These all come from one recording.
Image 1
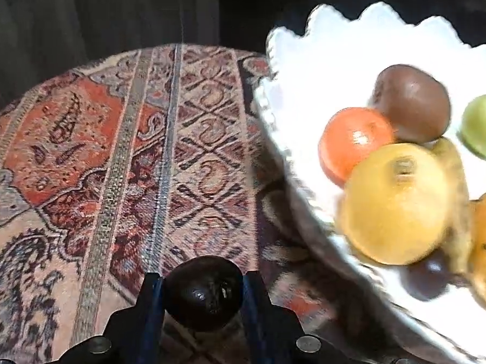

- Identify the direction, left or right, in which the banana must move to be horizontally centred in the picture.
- Left
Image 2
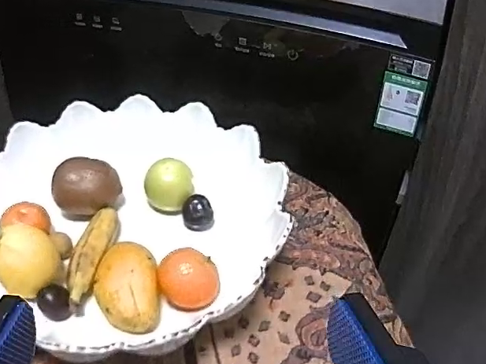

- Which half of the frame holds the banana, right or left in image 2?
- Left
